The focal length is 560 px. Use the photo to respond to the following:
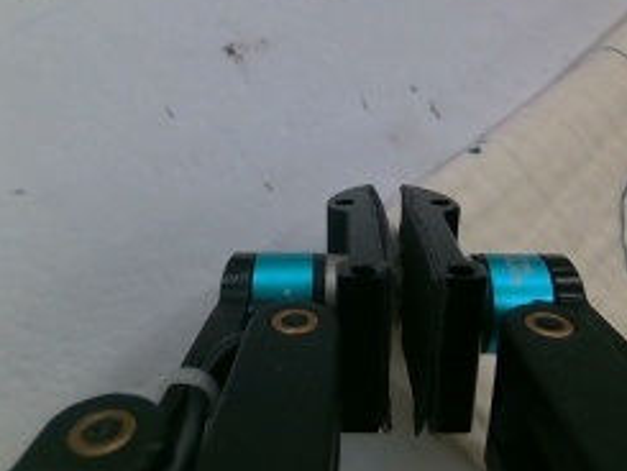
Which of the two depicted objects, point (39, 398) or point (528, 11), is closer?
point (39, 398)

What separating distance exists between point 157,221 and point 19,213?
29mm

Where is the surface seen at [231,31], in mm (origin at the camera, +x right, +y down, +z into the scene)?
(-23, -58, 155)

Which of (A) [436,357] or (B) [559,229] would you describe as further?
(B) [559,229]

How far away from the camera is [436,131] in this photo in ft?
0.500

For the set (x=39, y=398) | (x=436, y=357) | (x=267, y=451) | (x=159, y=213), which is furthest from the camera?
(x=159, y=213)

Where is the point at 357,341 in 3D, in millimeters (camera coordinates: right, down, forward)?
(6, 15, 81)

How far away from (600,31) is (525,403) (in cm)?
16.9

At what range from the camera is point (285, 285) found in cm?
8.5

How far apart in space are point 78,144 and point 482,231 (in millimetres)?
97

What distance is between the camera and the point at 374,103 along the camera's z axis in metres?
0.153

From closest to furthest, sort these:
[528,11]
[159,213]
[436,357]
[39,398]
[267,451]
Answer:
[267,451] → [436,357] → [39,398] → [159,213] → [528,11]

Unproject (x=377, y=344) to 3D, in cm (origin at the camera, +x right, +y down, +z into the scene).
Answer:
(0.9, 1.6, 8.0)

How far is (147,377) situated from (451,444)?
6.0 cm

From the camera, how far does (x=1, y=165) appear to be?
0.125 meters

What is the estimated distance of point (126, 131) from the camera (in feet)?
0.442

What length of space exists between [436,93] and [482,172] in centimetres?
3.2

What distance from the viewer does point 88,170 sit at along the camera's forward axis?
5.06 inches

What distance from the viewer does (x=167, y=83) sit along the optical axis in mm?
143

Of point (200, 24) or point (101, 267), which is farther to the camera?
point (200, 24)

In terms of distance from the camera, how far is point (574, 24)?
0.186m

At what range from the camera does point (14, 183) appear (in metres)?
0.124

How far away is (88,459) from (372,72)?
0.130 m
